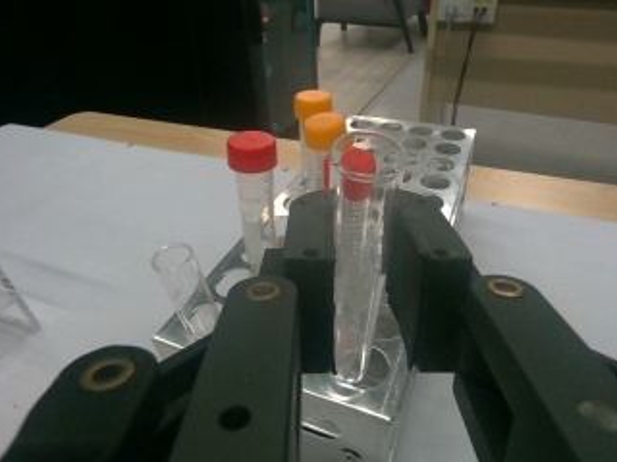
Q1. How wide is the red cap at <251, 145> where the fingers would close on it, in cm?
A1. 1.9 centimetres

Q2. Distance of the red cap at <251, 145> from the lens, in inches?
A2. 6.9 inches

